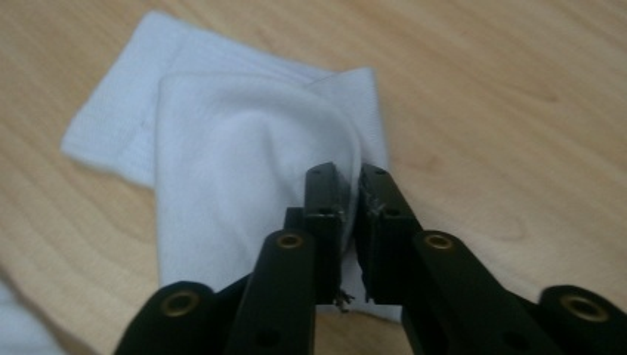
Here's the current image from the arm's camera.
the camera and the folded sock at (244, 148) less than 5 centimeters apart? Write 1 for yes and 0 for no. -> 0
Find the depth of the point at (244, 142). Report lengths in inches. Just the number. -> 4.1
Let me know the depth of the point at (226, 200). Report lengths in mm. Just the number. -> 98
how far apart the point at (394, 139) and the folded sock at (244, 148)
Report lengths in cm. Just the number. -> 6.3
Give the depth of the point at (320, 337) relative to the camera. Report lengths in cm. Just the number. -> 10.6
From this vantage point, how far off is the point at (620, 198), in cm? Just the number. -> 13.0
